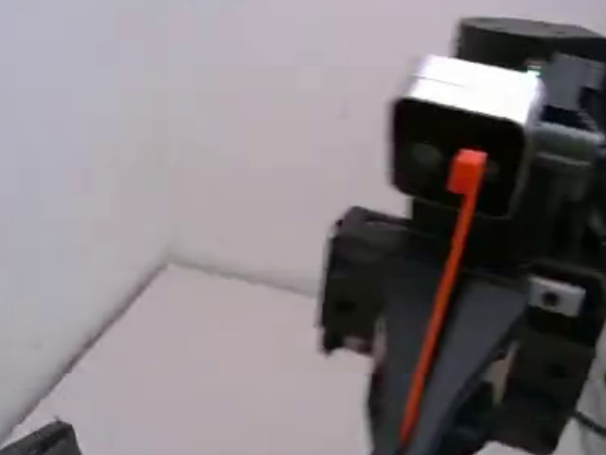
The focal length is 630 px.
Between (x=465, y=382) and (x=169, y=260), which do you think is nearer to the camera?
(x=465, y=382)

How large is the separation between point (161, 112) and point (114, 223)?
193mm

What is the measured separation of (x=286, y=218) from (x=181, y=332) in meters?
0.24

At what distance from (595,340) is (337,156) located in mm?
775

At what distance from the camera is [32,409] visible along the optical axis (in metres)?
0.78

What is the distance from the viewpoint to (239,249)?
42.25 inches

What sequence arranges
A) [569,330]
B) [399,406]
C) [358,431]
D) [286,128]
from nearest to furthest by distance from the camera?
1. [399,406]
2. [569,330]
3. [358,431]
4. [286,128]

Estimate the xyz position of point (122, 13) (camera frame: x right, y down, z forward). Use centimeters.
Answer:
(-22.8, -27.4, 83.4)

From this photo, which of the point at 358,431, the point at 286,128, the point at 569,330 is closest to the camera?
the point at 569,330

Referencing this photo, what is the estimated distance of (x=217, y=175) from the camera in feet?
3.37

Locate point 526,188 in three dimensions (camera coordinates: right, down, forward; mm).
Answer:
(73, -13, 197)

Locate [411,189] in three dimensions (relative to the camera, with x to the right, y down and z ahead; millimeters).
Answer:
(35, -12, 201)

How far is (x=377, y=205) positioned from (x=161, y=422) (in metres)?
0.44

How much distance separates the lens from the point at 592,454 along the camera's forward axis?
2.524 ft

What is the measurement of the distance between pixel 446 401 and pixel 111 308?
84.0cm

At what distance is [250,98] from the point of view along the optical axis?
96.3 centimetres

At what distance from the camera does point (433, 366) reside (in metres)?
0.18

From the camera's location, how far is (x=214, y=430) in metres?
0.77

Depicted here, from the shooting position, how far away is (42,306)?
2.561 ft

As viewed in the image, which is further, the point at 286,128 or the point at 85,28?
the point at 286,128

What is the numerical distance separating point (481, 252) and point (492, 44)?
9.1 centimetres

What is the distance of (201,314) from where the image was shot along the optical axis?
3.226 feet

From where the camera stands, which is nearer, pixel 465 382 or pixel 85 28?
pixel 465 382
